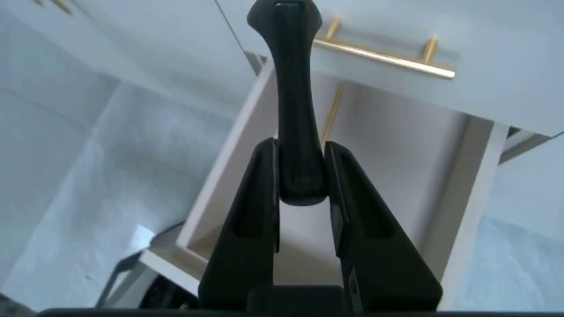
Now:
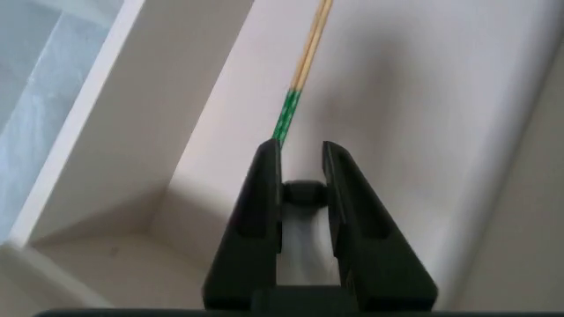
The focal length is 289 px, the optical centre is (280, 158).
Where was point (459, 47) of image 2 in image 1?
[411, 141]
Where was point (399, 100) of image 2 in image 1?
[379, 170]
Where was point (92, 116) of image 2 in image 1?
[221, 186]
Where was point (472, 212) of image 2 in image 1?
[423, 237]
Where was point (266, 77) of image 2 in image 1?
hidden
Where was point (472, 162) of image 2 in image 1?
[422, 207]
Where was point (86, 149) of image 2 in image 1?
[216, 202]
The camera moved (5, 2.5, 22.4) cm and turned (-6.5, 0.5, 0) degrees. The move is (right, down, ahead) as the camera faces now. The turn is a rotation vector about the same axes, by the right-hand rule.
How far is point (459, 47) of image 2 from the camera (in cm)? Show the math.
In image 1: (411, 141)
Lens distortion: small
With the camera's turn undone = (411, 141) rotated by (6.5, -0.5, 0) degrees = (410, 108)
Disparity in y = 108 − 47 = 61 px
Pixels from centre = 108 − 158 = -50 px
Depth = (focal length × move down − pixels from centre × move ahead) ÷ disparity = (289 × 2.5 − (-50) × 22.4) ÷ 61 = (722.5 − (-1120)) ÷ 61 = 1842.5 ÷ 61 = 30.2 cm
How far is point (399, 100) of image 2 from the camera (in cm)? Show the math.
In image 1: (379, 170)
Lens distortion: small
With the camera's turn undone = (379, 170) rotated by (6.5, -0.5, 0) degrees = (376, 137)
Disparity in y = 137 − 100 = 37 px
Pixels from centre = 137 − 158 = -21 px
Depth = (focal length × move down − pixels from centre × move ahead) ÷ disparity = (289 × 2.5 − (-21) × 22.4) ÷ 37 = (722.5 − (-470.4)) ÷ 37 = 1192.9 ÷ 37 = 32.2 cm
